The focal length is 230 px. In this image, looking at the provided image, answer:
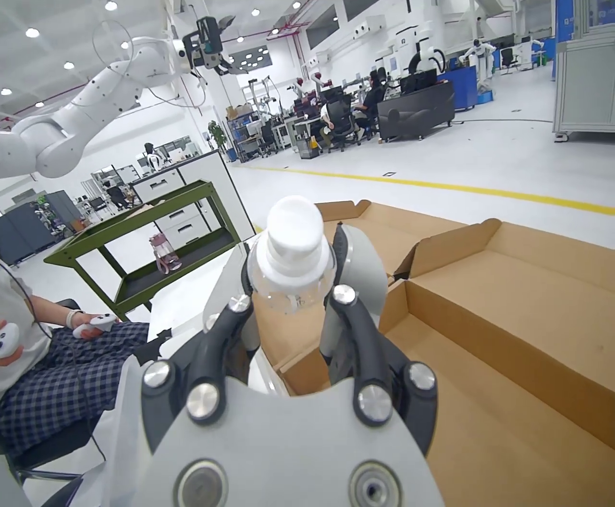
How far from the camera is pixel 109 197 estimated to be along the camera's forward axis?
554.5cm

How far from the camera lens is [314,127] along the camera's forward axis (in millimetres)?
4481

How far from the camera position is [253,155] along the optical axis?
247.76 inches

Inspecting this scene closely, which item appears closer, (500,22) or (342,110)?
(342,110)

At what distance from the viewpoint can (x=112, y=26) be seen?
3.81 meters

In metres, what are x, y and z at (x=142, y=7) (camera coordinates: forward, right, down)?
(3.696, -2.770, -4.292)

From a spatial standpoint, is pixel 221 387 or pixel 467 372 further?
pixel 467 372

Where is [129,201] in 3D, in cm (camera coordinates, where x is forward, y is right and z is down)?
(537.6, -402.6, -104.3)

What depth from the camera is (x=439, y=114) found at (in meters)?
3.30

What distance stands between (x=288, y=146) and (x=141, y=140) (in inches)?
148.28

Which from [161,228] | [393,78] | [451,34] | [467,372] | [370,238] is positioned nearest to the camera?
[467,372]

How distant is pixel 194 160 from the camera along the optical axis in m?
1.78

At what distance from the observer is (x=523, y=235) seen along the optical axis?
36.1 centimetres

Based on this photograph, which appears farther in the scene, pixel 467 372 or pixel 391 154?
pixel 391 154

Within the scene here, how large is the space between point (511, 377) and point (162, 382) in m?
0.34

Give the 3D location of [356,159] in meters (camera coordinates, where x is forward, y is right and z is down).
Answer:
(3.519, 0.895, -1.332)

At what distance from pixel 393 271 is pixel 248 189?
394.2cm

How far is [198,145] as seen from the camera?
20.207ft

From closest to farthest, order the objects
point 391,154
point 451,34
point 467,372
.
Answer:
1. point 467,372
2. point 391,154
3. point 451,34

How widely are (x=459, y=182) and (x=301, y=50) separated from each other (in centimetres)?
682.4

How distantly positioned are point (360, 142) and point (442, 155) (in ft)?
6.85

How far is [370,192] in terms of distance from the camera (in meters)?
2.30

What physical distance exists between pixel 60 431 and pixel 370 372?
88.3 cm
